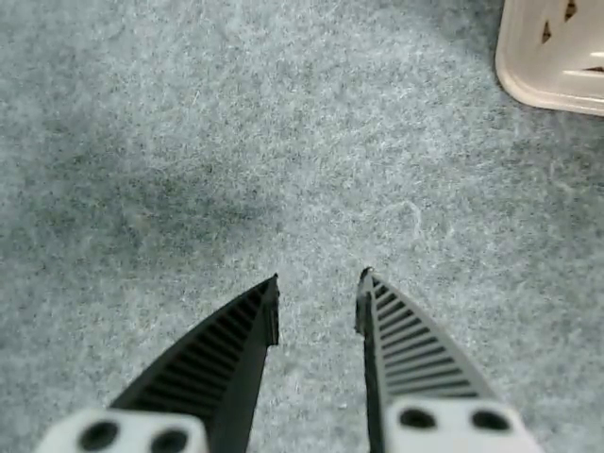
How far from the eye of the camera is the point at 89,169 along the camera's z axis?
0.18 m

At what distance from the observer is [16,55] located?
0.617ft

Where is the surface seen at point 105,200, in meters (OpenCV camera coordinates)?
(-0.084, -0.011, 0.183)

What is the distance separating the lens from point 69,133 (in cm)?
18.5

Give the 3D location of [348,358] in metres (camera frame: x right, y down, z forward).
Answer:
(0.019, 0.054, 0.173)

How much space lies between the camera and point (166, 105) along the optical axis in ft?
0.59

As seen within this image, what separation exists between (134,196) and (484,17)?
0.16m

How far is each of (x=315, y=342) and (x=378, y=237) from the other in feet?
0.16

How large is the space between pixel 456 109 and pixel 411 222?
0.05 m

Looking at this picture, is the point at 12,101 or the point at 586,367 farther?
the point at 12,101

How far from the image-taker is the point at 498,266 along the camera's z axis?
0.17 metres

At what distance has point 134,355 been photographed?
0.18m

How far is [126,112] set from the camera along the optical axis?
0.599ft

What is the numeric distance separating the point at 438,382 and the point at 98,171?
16.1cm

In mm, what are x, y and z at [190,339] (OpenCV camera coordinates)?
(-26, 27, 101)

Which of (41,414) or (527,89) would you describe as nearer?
(527,89)

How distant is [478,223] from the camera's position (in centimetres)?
16.8

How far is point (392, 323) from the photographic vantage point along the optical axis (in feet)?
0.34

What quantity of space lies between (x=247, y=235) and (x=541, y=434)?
0.457 feet

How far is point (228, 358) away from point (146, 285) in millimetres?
97
